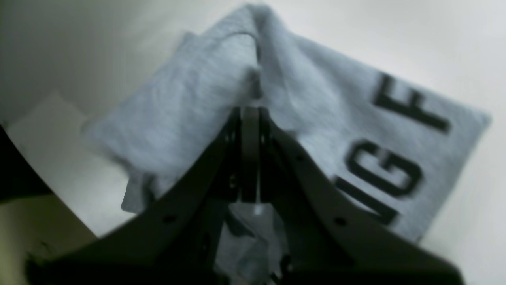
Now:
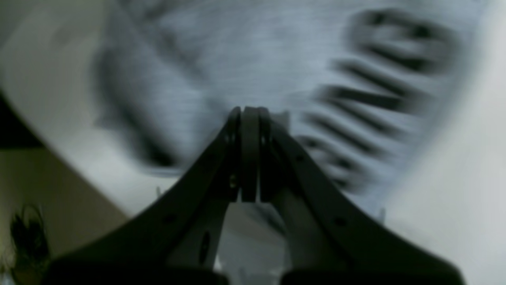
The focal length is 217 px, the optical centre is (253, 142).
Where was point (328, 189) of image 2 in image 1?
on the gripper
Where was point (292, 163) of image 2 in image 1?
on the gripper
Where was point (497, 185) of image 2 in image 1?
[475, 259]
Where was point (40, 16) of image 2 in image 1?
[60, 106]
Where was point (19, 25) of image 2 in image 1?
[42, 113]
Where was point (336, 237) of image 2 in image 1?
on the gripper
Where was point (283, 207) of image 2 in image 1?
on the gripper
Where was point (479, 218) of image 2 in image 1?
out of view
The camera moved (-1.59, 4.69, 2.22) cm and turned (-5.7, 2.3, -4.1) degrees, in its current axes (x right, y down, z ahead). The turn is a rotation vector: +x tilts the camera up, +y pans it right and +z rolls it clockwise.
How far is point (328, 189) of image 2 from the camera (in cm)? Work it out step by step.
Match in image 1: it moves with the camera, so can't triangulate
Depth ≈ 6.7 cm
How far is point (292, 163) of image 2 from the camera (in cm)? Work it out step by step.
Match in image 1: it moves with the camera, so can't triangulate
Depth ≈ 7.8 cm
